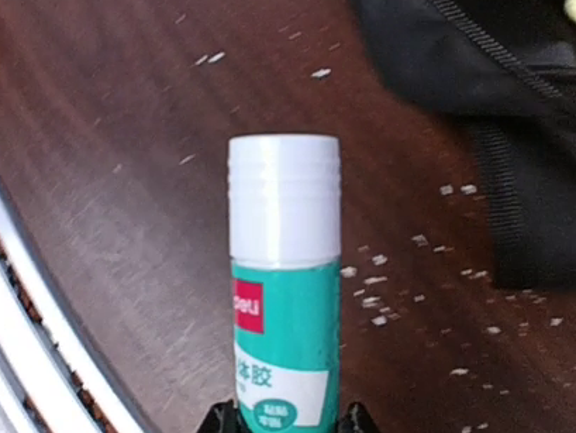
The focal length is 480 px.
Q: Please report the distance between the lens and the green glue stick @ x=283, y=312.
A: 3.1 inches
Q: how far is it the green glue stick @ x=283, y=312 to pixel x=541, y=69
A: 5.9 inches
Q: For this image, is pixel x=221, y=14 less than 20 inches away from the camera? True or false?
A: True
Q: Pixel x=541, y=69 vs pixel x=55, y=306: is the first one nearer the camera? True or false?
A: True
Q: How far into the scene is pixel x=500, y=140, counting from the camera?
A: 6.1 inches
Q: Depth of pixel x=526, y=88 from the viewer?
A: 5.1 inches
